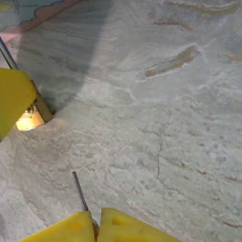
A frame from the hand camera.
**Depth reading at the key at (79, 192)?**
The camera is 13.8 cm from the key at (79, 192).

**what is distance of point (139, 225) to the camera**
Point (139, 225) sits about 7.9 cm away.

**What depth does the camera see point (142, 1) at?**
12.1 cm from the camera.

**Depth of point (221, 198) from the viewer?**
Roughly 10.0 cm from the viewpoint.

